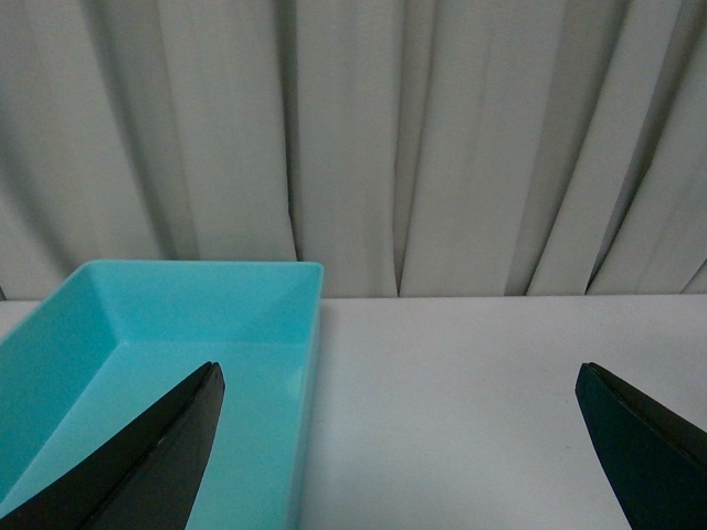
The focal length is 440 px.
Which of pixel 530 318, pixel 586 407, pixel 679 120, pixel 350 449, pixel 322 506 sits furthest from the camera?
pixel 530 318

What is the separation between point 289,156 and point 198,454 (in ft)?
1.35

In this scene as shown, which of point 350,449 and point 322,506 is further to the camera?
point 350,449

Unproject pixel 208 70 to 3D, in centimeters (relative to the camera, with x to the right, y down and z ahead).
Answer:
(-13.2, -18.3, 39.8)

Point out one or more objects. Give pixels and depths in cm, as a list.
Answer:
- blue box [144, 319]: 46.9 cm

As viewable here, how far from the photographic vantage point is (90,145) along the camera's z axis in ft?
1.41

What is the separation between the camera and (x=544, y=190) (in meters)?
0.50

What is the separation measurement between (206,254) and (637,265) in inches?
20.77

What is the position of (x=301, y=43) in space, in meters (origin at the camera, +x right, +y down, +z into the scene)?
(-0.047, -0.204, 0.392)

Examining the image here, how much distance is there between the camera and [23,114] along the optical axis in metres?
0.44

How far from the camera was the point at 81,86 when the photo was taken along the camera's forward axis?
39.9cm

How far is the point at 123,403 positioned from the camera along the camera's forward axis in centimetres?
41.8

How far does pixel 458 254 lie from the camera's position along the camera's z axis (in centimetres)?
52.8

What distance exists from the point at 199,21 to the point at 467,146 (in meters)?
0.27

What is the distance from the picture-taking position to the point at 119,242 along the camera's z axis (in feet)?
1.63

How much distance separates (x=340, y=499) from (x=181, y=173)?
36.0 centimetres

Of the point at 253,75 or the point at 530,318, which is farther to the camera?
the point at 530,318

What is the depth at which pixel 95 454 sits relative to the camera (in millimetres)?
70
